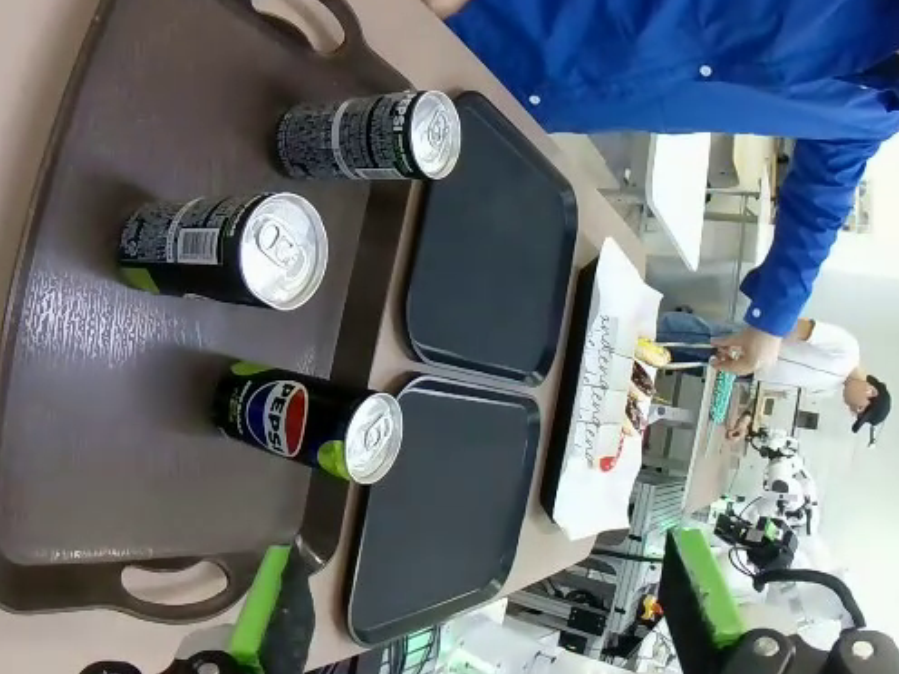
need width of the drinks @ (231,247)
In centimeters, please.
~4.7 centimetres
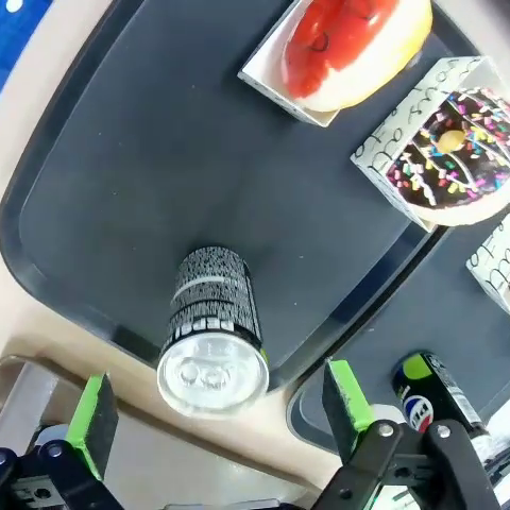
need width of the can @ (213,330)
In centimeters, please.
~4.2 centimetres
